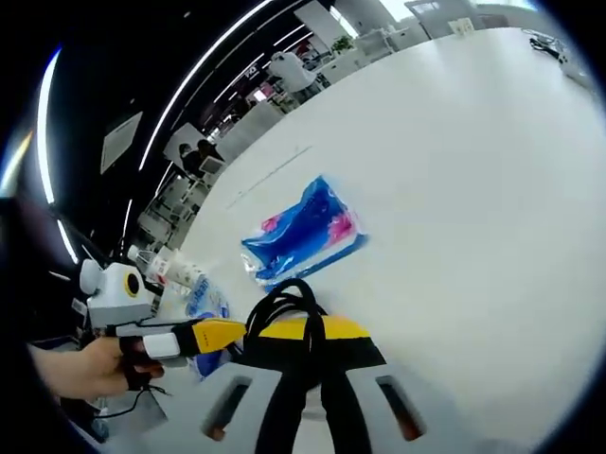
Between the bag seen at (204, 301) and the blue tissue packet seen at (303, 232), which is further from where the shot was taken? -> The bag
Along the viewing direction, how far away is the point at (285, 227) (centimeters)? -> 21 cm
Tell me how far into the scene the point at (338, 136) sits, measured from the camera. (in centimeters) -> 33 cm
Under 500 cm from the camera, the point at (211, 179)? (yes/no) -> Yes
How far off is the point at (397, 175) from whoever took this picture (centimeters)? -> 19 cm
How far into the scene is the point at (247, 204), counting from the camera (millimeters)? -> 426 mm
